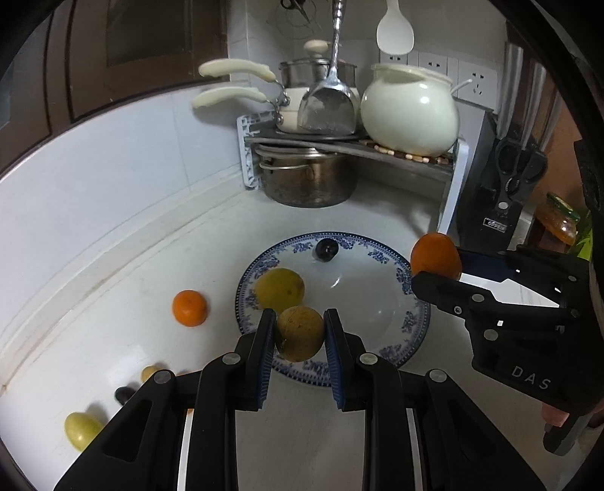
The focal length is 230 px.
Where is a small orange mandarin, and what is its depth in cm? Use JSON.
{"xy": [190, 308], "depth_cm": 21.4}
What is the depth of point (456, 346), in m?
0.19
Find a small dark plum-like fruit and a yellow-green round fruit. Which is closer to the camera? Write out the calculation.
Small dark plum-like fruit: pixel (327, 249), depth ≈ 29.0 cm
Yellow-green round fruit: pixel (279, 290), depth ≈ 21.3 cm
Comparison: 21.3 < 29.0
Answer: yellow-green round fruit
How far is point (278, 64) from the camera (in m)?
0.39
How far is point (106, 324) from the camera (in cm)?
21.9
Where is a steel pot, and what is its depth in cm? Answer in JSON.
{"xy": [308, 181], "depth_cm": 38.2}
